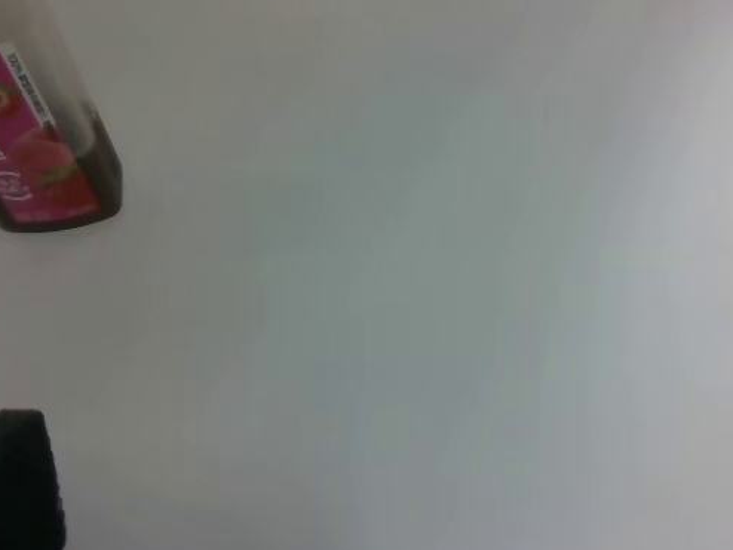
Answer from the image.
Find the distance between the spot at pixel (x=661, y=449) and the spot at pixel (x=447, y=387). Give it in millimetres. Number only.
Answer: 87
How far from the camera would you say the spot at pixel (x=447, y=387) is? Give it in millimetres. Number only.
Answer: 369
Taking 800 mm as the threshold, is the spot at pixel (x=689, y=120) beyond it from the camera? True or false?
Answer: False.
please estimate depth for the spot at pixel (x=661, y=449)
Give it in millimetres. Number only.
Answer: 349
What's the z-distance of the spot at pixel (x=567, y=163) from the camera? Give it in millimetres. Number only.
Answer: 440
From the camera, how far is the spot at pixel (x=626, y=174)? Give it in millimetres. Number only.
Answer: 435
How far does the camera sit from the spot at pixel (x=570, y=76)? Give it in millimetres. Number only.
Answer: 477
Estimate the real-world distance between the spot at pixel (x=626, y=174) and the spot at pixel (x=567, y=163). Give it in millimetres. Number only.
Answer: 29
